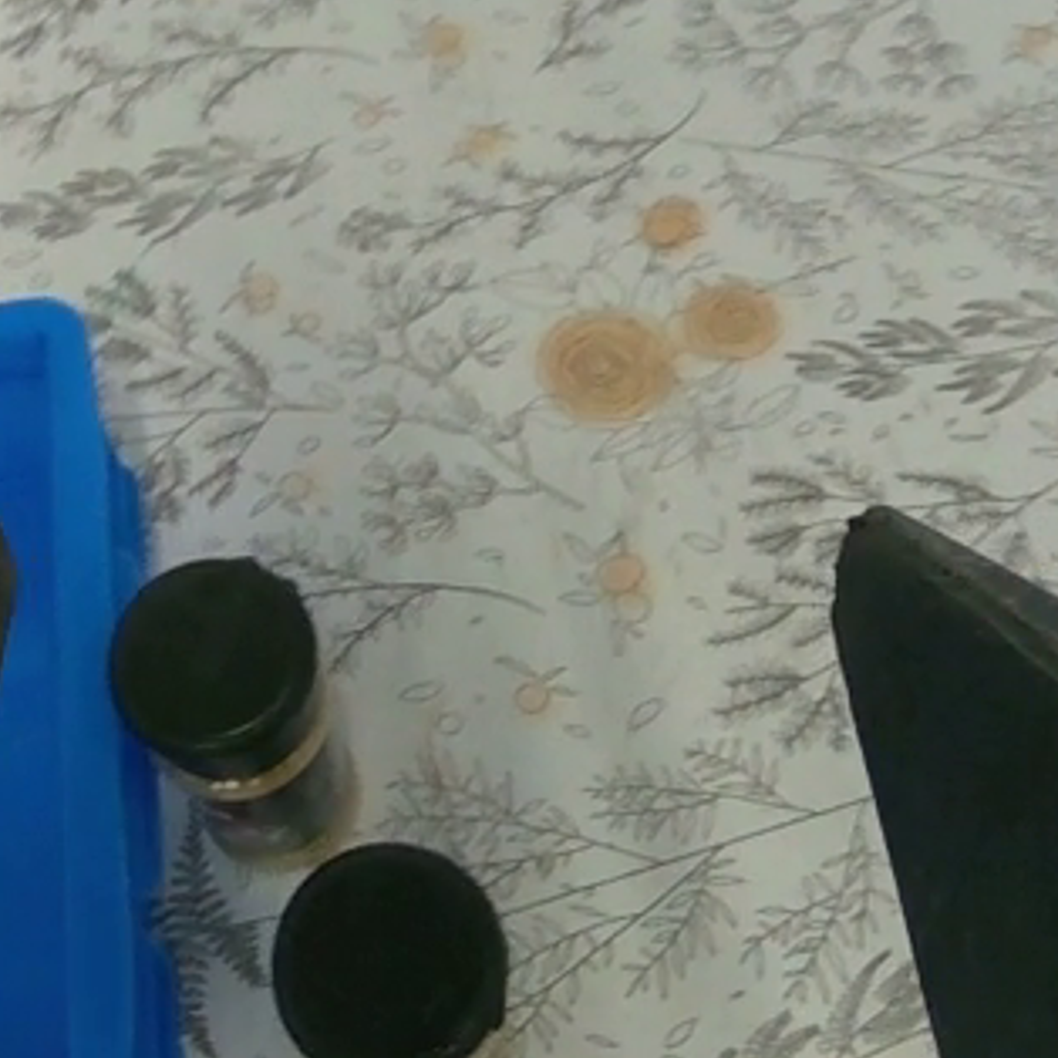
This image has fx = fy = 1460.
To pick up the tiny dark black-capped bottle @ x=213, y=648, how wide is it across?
approximately 3.6 centimetres
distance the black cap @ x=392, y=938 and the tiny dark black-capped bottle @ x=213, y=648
approximately 6.3 centimetres
